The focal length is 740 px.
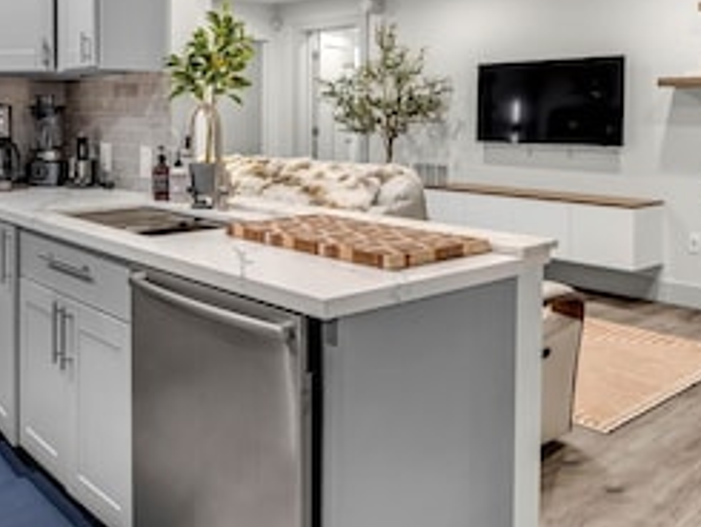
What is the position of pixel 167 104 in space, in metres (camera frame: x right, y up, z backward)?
(-0.77, 0.66, -2.96)

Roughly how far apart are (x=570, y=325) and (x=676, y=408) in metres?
1.05

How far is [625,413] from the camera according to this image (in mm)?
3745

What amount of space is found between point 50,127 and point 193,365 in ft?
6.59

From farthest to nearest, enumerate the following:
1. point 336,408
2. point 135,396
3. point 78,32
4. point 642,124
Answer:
point 642,124
point 78,32
point 135,396
point 336,408

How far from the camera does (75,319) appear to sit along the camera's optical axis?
2.21m

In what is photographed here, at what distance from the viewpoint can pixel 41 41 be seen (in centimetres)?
279

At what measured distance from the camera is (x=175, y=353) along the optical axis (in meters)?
1.81

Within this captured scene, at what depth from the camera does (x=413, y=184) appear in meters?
3.76

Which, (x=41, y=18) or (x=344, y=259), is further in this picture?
(x=41, y=18)

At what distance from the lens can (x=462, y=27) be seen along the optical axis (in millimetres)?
6423

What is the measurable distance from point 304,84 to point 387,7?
4.65ft

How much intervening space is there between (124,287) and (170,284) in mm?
243

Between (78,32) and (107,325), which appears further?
(78,32)

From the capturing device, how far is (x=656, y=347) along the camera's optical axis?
187 inches

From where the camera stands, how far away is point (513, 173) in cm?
638

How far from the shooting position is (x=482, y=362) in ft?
6.05

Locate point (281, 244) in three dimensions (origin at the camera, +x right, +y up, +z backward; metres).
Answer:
(-0.19, 0.05, -1.94)

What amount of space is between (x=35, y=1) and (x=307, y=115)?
210 inches

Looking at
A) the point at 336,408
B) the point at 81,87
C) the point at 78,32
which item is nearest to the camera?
the point at 336,408

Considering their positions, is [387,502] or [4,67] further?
[4,67]

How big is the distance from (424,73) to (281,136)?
1978 millimetres

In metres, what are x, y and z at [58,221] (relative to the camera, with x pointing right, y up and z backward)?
(-0.94, 0.13, -2.25)
